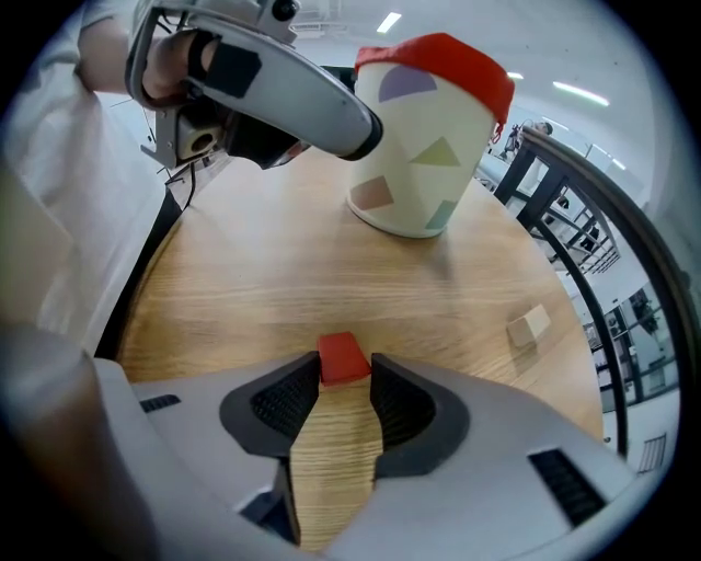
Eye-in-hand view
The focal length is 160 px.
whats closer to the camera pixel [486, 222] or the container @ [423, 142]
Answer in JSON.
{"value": "container @ [423, 142]"}
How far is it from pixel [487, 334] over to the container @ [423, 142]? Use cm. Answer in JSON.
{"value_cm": 21.3}
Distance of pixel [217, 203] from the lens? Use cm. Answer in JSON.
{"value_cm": 24.6}
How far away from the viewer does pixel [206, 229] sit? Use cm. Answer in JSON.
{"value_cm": 20.6}
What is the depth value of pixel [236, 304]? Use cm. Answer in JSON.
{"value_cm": 14.8}
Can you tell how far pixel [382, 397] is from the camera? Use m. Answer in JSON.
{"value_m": 0.089}
